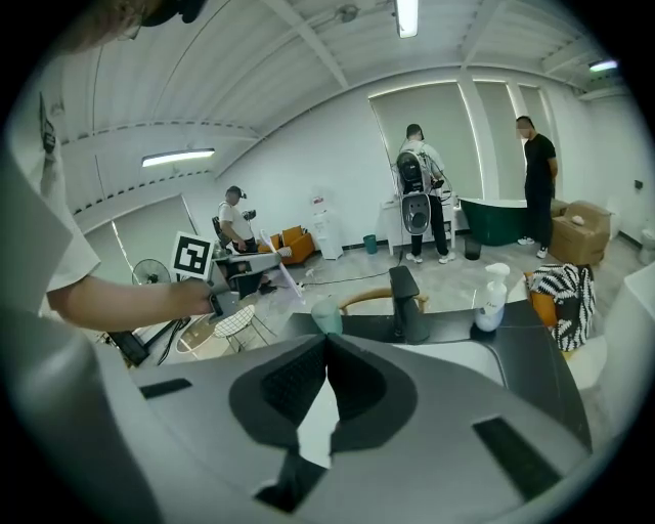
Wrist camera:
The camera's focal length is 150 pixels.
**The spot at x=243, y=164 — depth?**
283cm.

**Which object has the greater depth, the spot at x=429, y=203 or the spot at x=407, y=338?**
The spot at x=429, y=203.

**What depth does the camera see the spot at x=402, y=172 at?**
136cm.

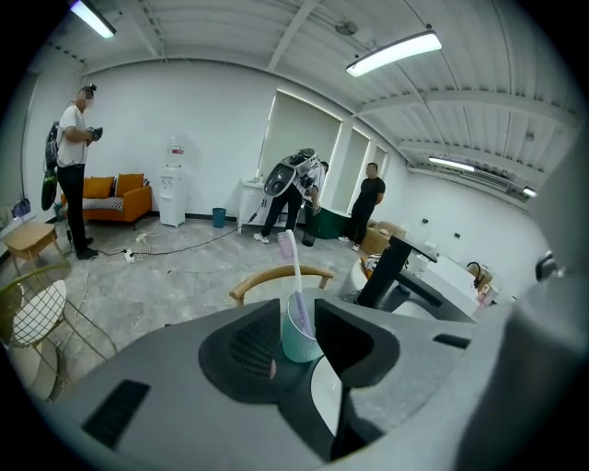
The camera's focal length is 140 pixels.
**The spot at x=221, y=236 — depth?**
178cm.

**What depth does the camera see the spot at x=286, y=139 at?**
218cm.

